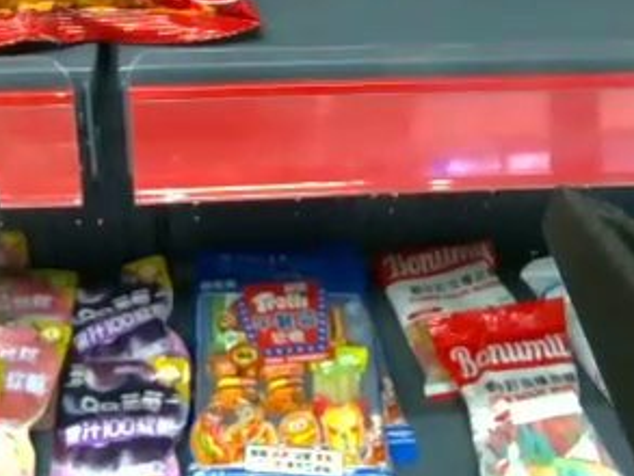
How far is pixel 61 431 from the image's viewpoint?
0.490 meters

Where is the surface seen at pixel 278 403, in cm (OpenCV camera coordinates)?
(-2.9, 11.8, 50.7)

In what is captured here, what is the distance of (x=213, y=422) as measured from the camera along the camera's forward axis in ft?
1.611

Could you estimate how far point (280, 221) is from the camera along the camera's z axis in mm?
603

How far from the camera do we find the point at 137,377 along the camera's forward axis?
1.718 feet

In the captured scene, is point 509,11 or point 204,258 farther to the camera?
point 204,258

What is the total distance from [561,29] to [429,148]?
65mm

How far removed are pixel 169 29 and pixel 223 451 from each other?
0.333 meters

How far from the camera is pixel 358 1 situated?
25.6 centimetres

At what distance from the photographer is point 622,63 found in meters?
0.239

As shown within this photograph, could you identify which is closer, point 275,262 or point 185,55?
point 185,55

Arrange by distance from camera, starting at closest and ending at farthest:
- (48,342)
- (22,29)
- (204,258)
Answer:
(22,29) < (48,342) < (204,258)

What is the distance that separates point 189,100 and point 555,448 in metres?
0.416

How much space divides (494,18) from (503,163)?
0.053 m

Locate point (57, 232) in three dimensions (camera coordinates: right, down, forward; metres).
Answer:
(-0.217, -0.004, 0.573)

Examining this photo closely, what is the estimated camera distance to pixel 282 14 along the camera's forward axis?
24.4 cm

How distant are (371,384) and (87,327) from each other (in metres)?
0.223

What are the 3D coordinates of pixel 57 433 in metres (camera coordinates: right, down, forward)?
(-0.185, 0.140, 0.490)

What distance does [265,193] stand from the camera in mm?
226

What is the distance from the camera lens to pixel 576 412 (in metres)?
0.541

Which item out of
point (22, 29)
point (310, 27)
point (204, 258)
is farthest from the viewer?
point (204, 258)

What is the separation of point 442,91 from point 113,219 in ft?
1.353

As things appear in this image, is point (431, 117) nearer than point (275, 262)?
Yes
